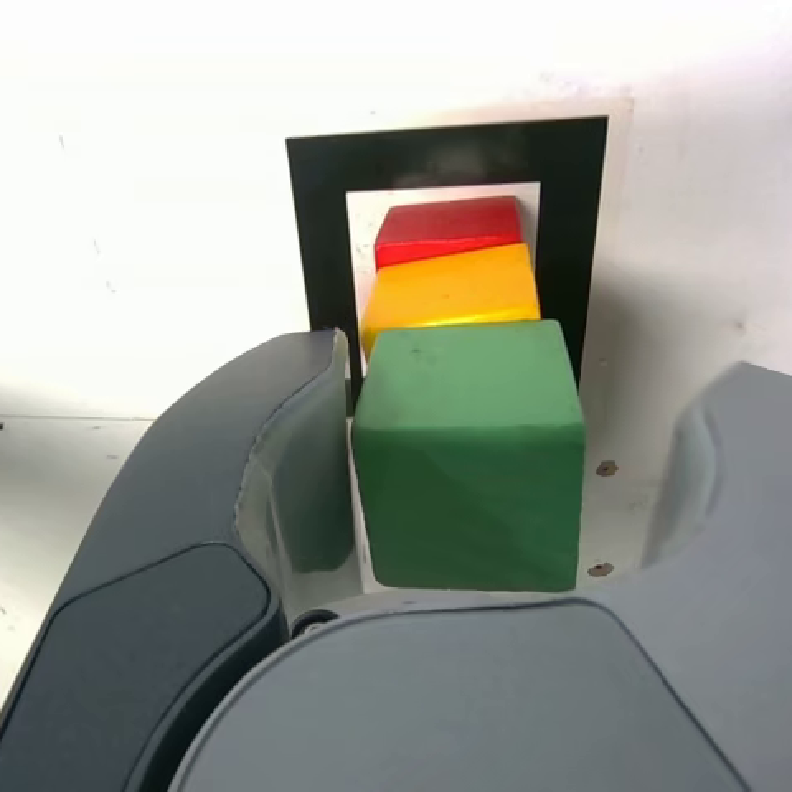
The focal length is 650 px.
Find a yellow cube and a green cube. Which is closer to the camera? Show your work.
Yellow cube: pixel (482, 287), depth ~ 15.8 cm
Green cube: pixel (467, 429), depth ~ 11.3 cm
Depths: 11.3 < 15.8
Closer: green cube
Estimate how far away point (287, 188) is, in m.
0.214
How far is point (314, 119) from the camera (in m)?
0.201
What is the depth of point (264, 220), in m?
0.221
